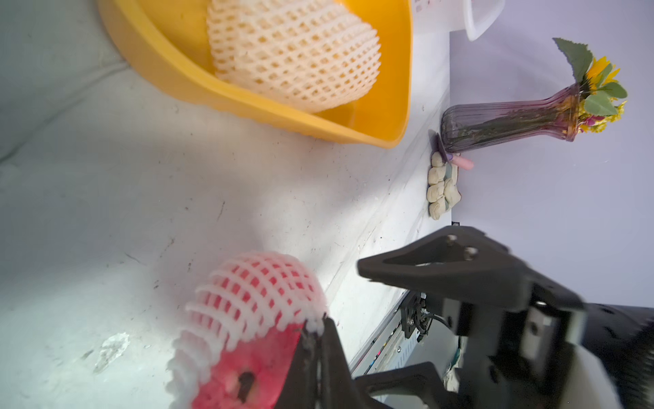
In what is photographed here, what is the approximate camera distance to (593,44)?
0.462 m

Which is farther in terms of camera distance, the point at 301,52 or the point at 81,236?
the point at 301,52

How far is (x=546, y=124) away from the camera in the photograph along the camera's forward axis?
1.408 ft

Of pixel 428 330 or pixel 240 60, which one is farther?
pixel 428 330

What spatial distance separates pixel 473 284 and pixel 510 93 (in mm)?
648

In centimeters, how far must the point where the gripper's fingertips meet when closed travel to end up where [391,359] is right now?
38.1

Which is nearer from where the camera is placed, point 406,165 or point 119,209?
point 119,209

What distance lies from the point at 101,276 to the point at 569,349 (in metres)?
0.239

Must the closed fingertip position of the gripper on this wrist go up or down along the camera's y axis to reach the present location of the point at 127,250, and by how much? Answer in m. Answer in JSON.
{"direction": "up", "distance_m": 0.025}

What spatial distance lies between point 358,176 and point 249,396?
243 millimetres

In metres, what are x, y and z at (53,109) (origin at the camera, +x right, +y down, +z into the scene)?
(-0.124, -0.040, 0.106)

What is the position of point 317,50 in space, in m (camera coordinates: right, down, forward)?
(-0.002, -0.097, 0.157)

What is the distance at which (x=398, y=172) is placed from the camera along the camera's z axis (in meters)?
0.380

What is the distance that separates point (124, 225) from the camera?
0.418 feet

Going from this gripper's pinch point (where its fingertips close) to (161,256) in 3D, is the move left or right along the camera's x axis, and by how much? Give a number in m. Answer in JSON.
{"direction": "left", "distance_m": 0.098}

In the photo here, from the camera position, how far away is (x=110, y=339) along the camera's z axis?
4.95 inches

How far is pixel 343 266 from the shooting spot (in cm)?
28.0

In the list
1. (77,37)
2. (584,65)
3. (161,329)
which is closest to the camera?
(77,37)

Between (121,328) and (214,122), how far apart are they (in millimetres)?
128

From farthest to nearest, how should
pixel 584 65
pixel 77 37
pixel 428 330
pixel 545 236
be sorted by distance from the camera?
pixel 545 236
pixel 428 330
pixel 584 65
pixel 77 37

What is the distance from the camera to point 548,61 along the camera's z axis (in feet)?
1.652

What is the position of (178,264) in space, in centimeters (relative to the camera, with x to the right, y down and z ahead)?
(-9.2, 3.8, 14.8)

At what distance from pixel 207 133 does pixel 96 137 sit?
0.183ft

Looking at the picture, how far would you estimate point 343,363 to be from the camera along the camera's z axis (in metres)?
0.070

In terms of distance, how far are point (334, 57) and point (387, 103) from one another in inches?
3.95

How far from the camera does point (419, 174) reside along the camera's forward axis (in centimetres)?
44.9

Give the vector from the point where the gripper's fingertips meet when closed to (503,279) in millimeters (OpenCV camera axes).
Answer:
(86, -16, 13)
